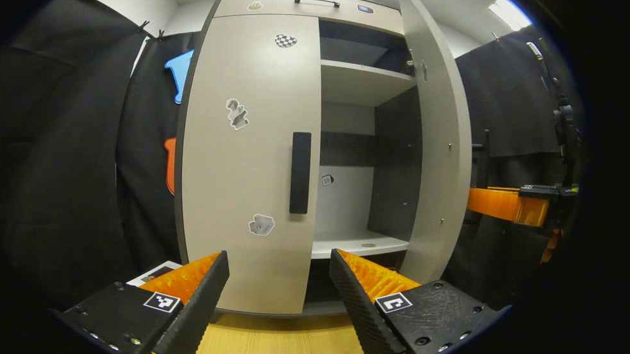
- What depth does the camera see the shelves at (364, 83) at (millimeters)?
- The depth is 436 mm.
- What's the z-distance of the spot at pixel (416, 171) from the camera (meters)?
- Somewhere near 0.442 m.
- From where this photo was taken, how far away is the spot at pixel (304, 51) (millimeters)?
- 327 mm, roughly.
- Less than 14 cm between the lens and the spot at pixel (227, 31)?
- No.
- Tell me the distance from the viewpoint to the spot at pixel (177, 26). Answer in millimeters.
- Looks like 592 mm.
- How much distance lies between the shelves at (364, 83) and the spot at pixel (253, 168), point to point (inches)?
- That's roughly 13.6 in.
